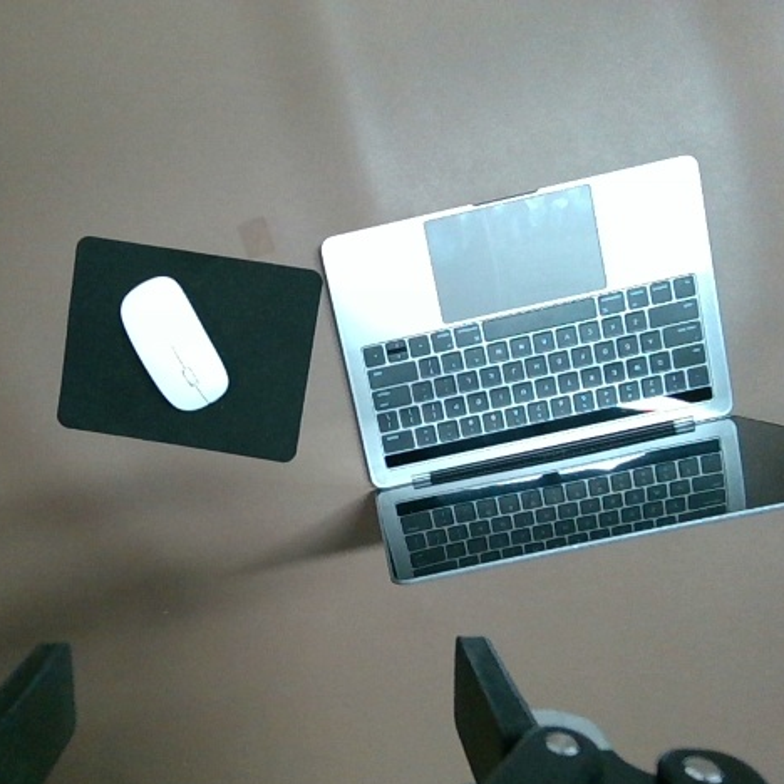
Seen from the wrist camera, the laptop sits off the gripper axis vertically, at 3 inches up.
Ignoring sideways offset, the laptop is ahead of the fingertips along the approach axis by 15 inches.
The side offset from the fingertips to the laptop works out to 7 inches right.
